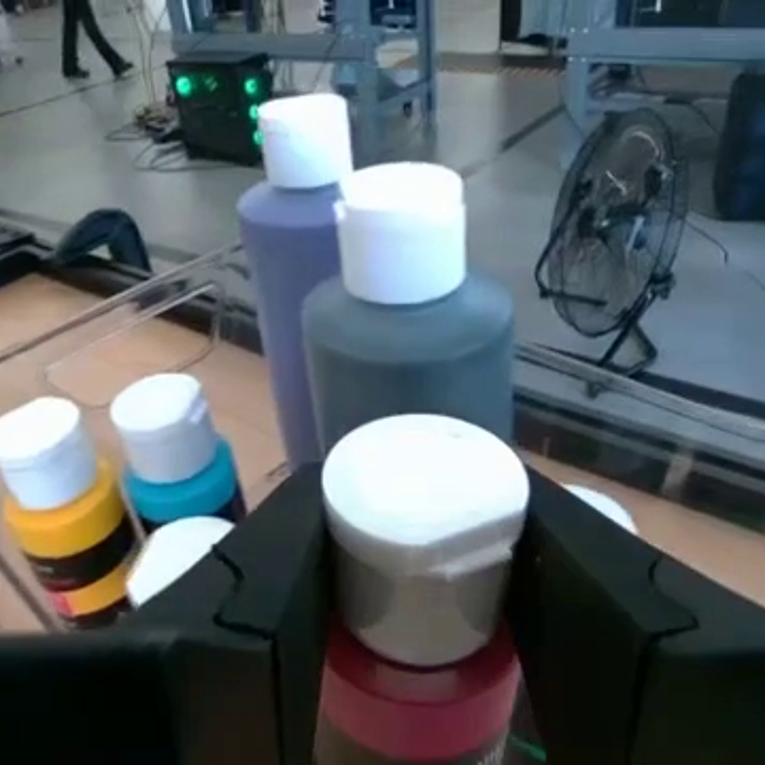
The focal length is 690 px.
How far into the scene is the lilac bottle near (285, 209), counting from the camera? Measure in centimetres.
approximately 21.0cm
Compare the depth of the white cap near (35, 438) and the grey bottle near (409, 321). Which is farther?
the white cap
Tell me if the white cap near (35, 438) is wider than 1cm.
yes
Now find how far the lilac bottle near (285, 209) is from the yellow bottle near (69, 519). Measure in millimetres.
approximately 111mm
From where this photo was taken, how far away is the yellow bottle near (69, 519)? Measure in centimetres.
approximately 19.8cm
